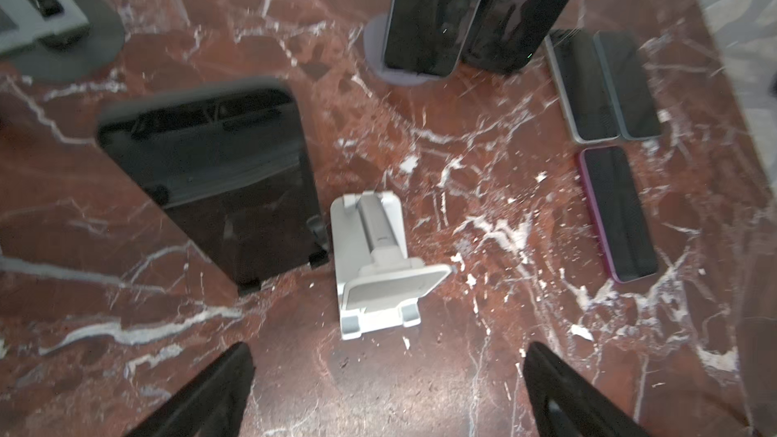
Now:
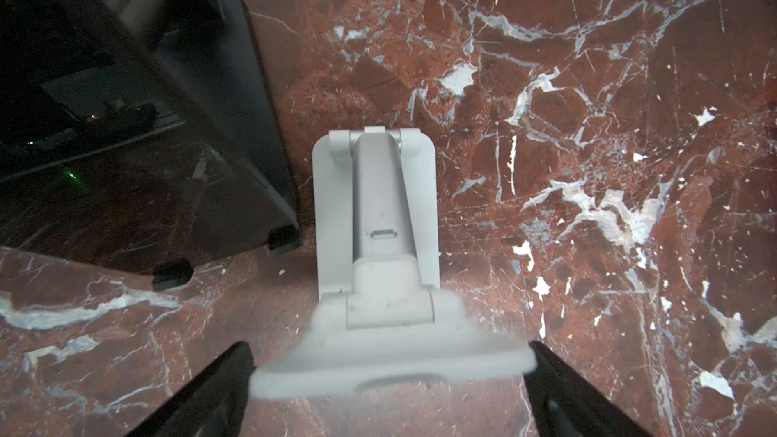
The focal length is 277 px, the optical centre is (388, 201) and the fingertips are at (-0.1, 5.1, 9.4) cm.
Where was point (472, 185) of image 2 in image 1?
[422, 222]
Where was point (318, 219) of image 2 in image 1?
[335, 248]
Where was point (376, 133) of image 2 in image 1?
[369, 195]
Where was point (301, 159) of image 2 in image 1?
[323, 212]
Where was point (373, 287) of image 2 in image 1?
[383, 258]
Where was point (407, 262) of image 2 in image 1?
[398, 250]
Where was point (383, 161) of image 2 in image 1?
[376, 207]
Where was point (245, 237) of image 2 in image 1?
[295, 258]
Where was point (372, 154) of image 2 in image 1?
[370, 204]
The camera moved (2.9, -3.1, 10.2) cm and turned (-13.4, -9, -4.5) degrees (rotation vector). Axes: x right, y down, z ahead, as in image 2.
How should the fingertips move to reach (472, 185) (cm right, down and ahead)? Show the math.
Same point in image 1: (422, 222)
Lens distortion: small, but non-square pixels can throw off triangulation
Depth by eye ≈ 16.0 cm
Right of the camera = (x - centre x) · depth / focal length = (472 - 388) · 16.0 / 277 = 4.9 cm
Down from the camera = (y - centre y) · depth / focal length = (185 - 201) · 16.0 / 277 = -0.9 cm
From the fingertips = (right, down, depth) - fingertips = (4.9, -0.9, 16.0) - (-0.1, 5.1, 9.4) = (5.0, -6.0, 6.6) cm
Between the fingers? no
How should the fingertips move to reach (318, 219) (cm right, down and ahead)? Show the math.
Same point in image 1: (335, 248)
Lens distortion: small
Without the rotation = (335, 248) rotated by (13.4, 9, 4.5) degrees = (379, 180)
Shift in x = 379 - 318 = 61 px
Pixels from centre = 379 - 388 = -9 px
Depth = (focal length · move right - pixels from centre · move ahead) / shift = (277 · 2.9 - (-9) · 10.2) / 61 = (803.3 - (-91.8)) / 61 = 895.1 / 61 = 14.7 cm
Right of the camera = (x - centre x) · depth / focal length = (318 - 388) · 14.7 / 277 = -3.7 cm
Down from the camera = (y - centre y) · depth / focal length = (219 - 201) · 14.7 / 277 = 1.0 cm
From the fingertips = (right, down, depth) - fingertips = (-3.7, 1.0, 14.7) - (-0.1, 5.1, 9.4) = (-3.6, -4.1, 5.3) cm
Between the fingers? no
